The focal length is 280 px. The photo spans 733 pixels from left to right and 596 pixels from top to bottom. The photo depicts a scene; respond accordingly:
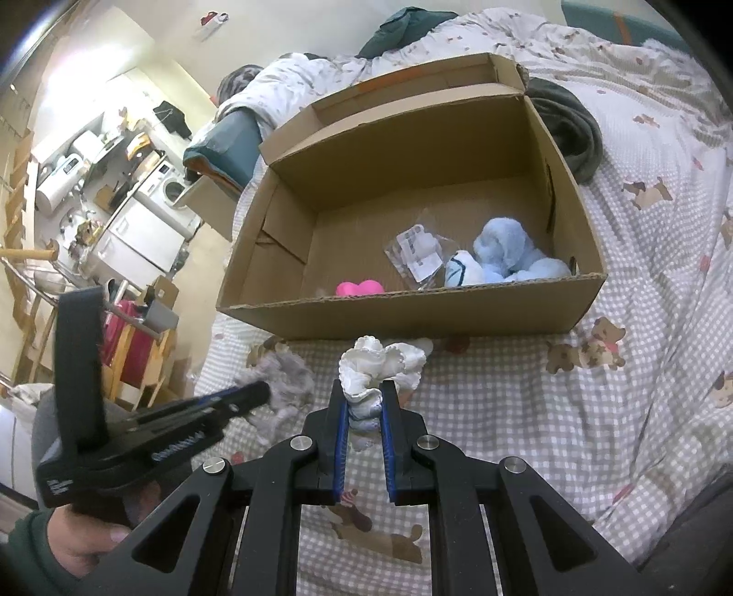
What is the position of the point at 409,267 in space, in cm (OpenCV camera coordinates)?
(4.2, -4.7, 25.7)

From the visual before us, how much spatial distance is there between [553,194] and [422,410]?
198 millimetres

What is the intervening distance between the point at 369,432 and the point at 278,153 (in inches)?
13.03

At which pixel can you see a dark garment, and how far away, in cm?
(568, 133), 19.7 cm

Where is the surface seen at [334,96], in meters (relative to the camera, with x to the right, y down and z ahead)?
(-0.047, -0.345, 0.337)

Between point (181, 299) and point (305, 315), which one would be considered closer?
point (305, 315)

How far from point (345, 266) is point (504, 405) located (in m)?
0.214

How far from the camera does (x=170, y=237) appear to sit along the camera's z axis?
2213 millimetres

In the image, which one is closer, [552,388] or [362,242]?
[552,388]

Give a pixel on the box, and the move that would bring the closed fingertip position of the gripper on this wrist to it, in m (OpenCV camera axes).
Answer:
[412, 317], offset (0.030, -0.037, 0.050)

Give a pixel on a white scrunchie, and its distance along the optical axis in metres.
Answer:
[374,365], 0.123 metres

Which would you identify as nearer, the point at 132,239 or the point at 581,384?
the point at 581,384

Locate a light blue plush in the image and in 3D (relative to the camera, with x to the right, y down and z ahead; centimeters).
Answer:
(509, 250), at (10.9, -5.1, 18.9)

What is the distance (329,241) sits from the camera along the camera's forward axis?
0.335 m

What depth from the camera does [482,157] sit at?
9.16 inches

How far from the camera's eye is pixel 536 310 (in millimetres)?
144

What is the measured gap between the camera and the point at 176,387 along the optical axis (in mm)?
1318

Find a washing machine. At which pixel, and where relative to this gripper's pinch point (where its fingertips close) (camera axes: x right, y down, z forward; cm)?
(170, 188), offset (-201.3, -137.7, 205.4)

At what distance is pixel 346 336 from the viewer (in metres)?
0.250

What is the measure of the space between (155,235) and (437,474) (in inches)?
115.09

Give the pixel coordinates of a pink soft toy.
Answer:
(360, 288)

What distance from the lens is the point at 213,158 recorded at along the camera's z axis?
485mm

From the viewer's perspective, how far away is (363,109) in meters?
0.344
